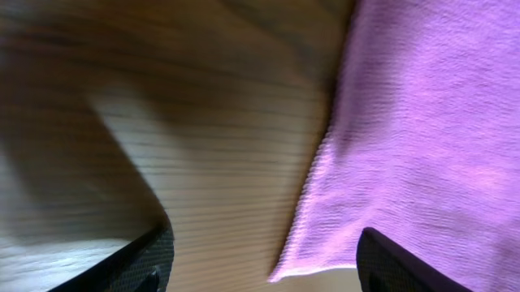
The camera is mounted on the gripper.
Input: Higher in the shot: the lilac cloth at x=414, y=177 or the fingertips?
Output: the lilac cloth at x=414, y=177
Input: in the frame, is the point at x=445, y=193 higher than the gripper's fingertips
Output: yes
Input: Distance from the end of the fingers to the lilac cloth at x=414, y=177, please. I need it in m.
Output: 0.092m
